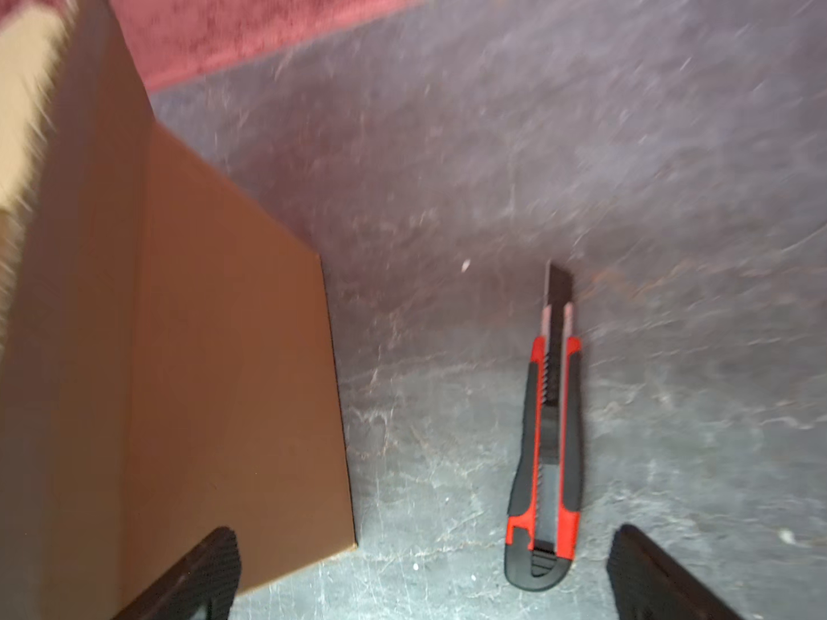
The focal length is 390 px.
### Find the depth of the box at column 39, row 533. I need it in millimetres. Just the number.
99

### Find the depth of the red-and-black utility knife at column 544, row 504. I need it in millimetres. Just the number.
225

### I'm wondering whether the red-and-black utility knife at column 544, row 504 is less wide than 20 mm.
no

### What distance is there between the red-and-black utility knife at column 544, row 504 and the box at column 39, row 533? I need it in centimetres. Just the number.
21.8

